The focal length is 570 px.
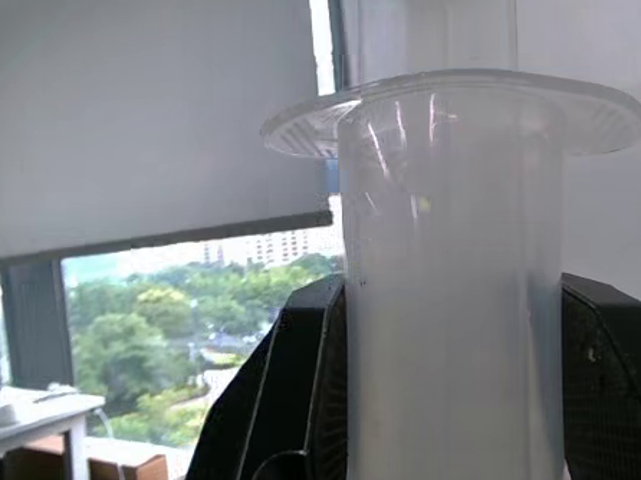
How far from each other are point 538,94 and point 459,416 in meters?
0.049

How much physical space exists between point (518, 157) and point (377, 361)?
0.122 ft

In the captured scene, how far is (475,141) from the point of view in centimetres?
8.1

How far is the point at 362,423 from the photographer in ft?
0.286

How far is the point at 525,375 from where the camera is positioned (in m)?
0.080

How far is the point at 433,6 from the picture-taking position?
92 mm

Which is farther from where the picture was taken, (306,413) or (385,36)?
(385,36)

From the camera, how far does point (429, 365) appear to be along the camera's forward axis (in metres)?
0.081

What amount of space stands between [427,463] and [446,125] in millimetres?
49

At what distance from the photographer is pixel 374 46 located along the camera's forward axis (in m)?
0.097

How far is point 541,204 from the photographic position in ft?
0.279

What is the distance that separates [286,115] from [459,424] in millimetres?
56

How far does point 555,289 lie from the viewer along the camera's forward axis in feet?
0.276

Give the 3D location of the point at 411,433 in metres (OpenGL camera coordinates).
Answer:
(0.013, -0.029, -0.082)

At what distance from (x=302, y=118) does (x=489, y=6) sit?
35 millimetres

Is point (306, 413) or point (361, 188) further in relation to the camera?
point (361, 188)

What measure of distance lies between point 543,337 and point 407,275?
0.022 metres

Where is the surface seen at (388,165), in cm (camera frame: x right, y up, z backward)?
(1.0, 1.1, -8.6)

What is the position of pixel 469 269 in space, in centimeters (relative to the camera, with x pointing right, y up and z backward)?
(2.2, -0.4, -8.1)

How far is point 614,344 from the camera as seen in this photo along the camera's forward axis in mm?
66
